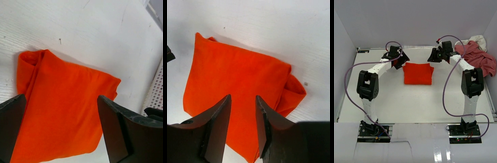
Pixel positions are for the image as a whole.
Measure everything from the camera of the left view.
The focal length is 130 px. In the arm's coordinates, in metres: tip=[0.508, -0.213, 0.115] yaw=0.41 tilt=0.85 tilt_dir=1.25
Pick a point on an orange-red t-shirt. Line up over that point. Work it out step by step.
Orange-red t-shirt: pixel (61, 112)
Spot straight below the gripper: (37, 84)
Error right in the image ≈ 0.042 m
Error up in the image ≈ -0.059 m
Image right, in the arm's axes = (cos(yaw), sin(yaw)) = (cos(0.41), sin(0.41)) = (0.917, 0.399)
Image up, in the arm's axes = (-sin(yaw), cos(yaw)) = (-0.399, 0.917)
Move = error right * image right + error up * image up = 0.042 * (0.917, 0.399) + (-0.059) * (-0.399, 0.917) = (0.062, -0.037) m
Goal = tip + move = (0.508, -0.213) + (0.062, -0.037) = (0.570, -0.250) m
Length of the move = sqrt(0.062^2 + (-0.037)^2) = 0.072 m
Already lined up (within 0.02 m)? 0.072 >= 0.02, so no
